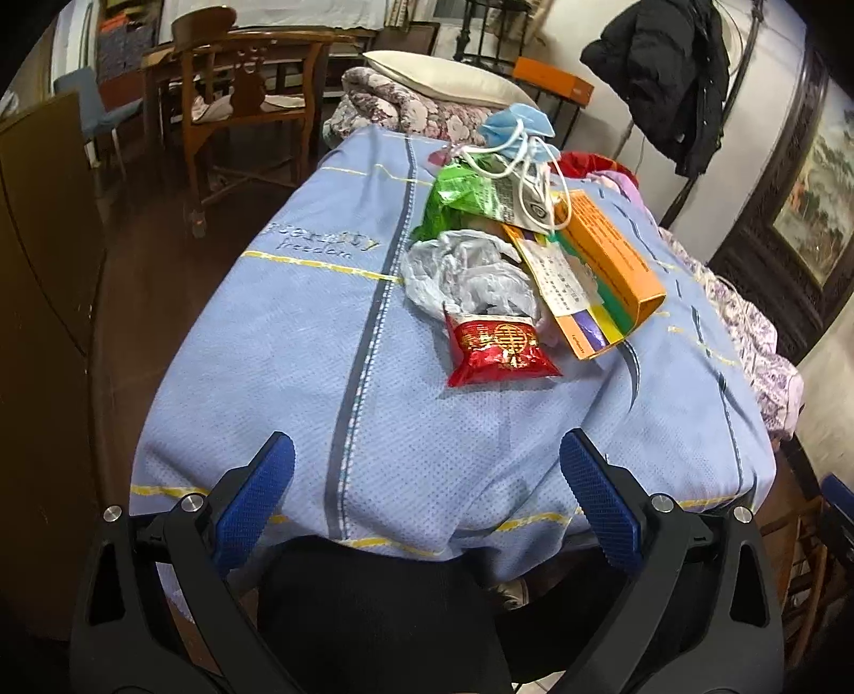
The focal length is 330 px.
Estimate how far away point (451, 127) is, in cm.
89.3
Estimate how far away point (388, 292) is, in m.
0.19
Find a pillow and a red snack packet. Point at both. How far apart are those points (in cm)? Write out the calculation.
Pillow: at (449, 80), depth: about 83.9 cm
Red snack packet: at (490, 348), depth: about 15.2 cm
Difference across the image: about 86.9 cm
Depth difference = 83.9 - 15.2 = 68.7 cm
Straight-line distance = sqrt(difference across the image^2 + depth difference^2) = sqrt(86.9^2 + 68.7^2) = 110.8 cm
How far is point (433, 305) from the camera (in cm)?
17.9
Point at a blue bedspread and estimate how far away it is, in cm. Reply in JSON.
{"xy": [309, 343], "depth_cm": 15.6}
